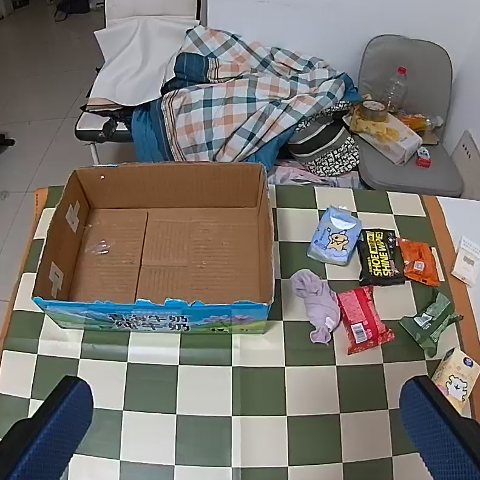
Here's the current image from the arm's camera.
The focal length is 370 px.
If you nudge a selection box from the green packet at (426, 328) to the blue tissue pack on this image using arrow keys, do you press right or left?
left
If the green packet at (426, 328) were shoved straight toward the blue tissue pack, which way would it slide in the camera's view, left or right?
left
